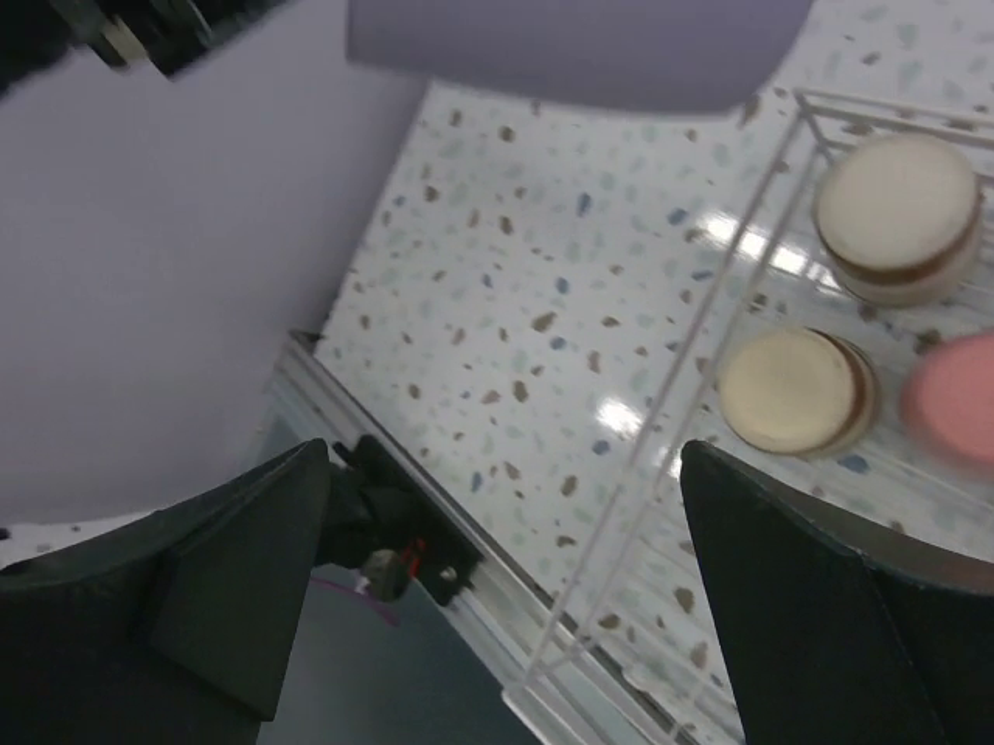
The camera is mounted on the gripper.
### Where does the dish rack at (632, 601) sit laterally compared with the fingertips?
right: 10.0 cm

### After a 17 cm push forward along its pointing axis, is the end effector still shy of the dish rack at (632, 601)? Reply YES or NO.
NO

